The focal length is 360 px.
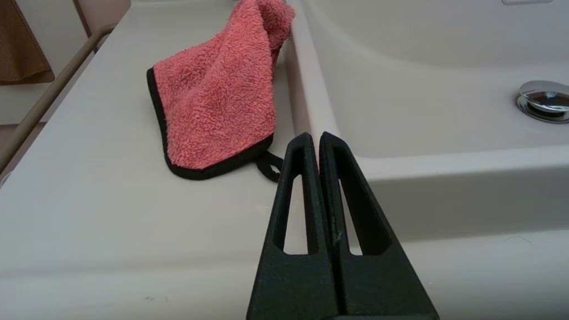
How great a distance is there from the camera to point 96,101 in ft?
1.123

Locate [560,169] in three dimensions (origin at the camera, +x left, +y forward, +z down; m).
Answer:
(-0.138, 0.179, 0.005)

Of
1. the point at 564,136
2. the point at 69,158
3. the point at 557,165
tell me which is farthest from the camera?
the point at 564,136

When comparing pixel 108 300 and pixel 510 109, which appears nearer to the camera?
pixel 108 300

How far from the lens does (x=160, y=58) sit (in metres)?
0.413

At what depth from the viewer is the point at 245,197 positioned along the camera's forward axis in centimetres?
24.4

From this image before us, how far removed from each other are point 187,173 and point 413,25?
1.200 feet

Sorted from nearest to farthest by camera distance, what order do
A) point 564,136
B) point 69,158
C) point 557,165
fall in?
point 557,165, point 69,158, point 564,136

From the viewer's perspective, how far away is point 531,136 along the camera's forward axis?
1.203ft

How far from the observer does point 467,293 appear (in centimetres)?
19.4

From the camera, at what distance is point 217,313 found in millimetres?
186

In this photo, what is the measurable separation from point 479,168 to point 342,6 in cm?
34.2

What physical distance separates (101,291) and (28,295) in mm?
40

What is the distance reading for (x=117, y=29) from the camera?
18.83 inches

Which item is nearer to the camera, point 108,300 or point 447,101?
point 108,300

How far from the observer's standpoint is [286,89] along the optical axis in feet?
1.148

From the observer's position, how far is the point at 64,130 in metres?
0.310

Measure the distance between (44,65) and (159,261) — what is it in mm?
559

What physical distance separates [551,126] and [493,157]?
268 millimetres

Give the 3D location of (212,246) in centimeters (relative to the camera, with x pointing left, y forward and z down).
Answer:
(4.3, 21.7, 5.2)

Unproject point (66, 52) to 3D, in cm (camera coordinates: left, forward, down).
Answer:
(36.1, 59.4, -17.9)

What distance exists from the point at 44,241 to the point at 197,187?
9.9cm

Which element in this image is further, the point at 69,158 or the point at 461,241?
the point at 69,158
